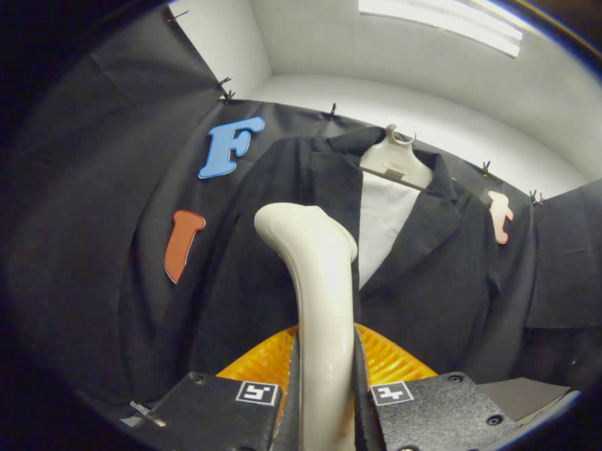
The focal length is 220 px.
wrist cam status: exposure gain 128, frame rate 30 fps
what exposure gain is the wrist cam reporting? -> The wrist cam reports an exposure gain of 128.
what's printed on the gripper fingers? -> Each finger has a square black-and-white fiducial-style marker on it.
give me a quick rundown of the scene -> A dark jacket hangs in front of black fabric, with a few colored letter cutouts around it. The gripper is in the foreground with a smooth cream curved object between its jaws. A pale wall and a bright ceiling light are visible at the top.
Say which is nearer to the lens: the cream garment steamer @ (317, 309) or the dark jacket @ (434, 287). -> the cream garment steamer
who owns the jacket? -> Can't tell from the photo who the jacket belongs to.
